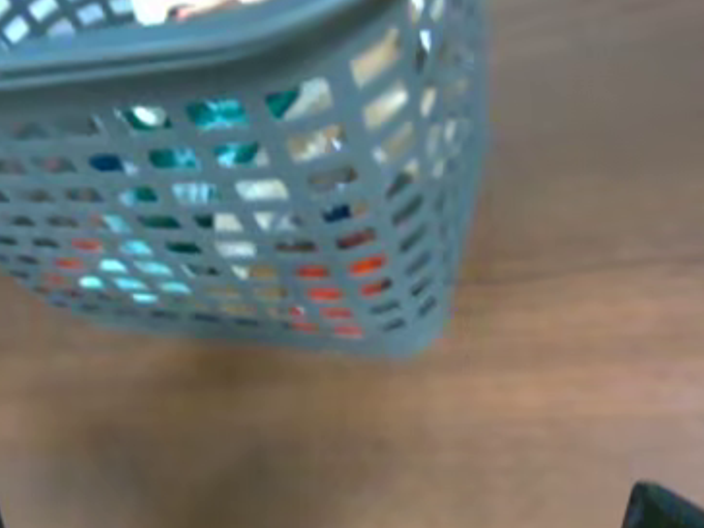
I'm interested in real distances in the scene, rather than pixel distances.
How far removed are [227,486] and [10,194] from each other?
0.227 metres

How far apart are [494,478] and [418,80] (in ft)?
0.751

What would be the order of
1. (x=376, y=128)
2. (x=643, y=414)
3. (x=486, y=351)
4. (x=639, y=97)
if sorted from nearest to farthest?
1. (x=376, y=128)
2. (x=643, y=414)
3. (x=486, y=351)
4. (x=639, y=97)

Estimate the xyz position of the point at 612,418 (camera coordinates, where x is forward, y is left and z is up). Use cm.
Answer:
(36.9, -15.0, -9.0)

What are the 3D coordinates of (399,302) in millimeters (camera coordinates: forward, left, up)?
(369, -27, -23)

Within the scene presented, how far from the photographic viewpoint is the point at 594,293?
42.4 cm

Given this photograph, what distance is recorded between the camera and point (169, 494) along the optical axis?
41.4cm

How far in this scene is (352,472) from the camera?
39.0 cm

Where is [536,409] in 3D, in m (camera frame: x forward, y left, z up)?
(0.384, -0.111, -0.088)

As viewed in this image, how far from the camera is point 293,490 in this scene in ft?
1.288

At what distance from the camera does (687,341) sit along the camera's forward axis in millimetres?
386

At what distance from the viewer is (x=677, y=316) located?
1.307 feet

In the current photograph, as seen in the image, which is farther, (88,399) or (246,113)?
(88,399)

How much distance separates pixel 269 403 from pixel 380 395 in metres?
0.080

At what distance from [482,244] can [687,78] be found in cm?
22.7

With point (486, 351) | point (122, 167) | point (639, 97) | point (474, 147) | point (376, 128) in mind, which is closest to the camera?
point (376, 128)

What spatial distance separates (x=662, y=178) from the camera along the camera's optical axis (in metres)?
0.469

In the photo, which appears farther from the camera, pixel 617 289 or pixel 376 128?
pixel 617 289

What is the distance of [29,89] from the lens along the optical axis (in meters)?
0.249

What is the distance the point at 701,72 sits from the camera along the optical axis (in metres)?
0.528

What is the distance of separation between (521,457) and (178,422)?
0.239 m

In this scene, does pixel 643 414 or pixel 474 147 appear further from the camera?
pixel 474 147

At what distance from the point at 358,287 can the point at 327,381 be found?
11.3cm
